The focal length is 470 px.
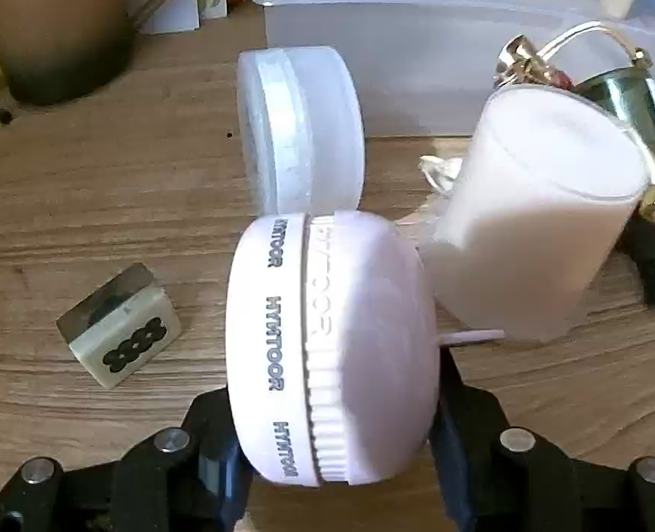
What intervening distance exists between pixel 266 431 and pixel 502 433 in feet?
0.138

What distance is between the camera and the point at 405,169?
0.191 meters

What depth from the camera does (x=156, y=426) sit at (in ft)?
0.393

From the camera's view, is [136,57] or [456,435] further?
[136,57]

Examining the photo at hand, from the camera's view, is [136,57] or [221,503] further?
[136,57]

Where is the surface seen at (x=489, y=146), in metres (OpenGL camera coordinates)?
(0.043, 0.031, -0.114)

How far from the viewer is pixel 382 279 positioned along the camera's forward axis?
0.256ft

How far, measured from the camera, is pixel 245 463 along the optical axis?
81 mm

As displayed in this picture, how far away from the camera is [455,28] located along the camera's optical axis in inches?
6.26

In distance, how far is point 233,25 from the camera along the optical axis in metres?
0.271

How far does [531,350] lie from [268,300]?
10.2cm

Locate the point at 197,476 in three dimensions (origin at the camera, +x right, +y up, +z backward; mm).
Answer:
(-24, -38, -75)

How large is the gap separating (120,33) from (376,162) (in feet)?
0.518

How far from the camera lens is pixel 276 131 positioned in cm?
12.5

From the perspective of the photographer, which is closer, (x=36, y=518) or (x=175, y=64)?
(x=36, y=518)

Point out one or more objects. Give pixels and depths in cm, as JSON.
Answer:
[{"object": "pink round case", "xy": [332, 352], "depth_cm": 7.1}]

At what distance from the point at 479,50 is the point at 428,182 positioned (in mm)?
61

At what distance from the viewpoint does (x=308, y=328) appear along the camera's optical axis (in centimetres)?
7.2
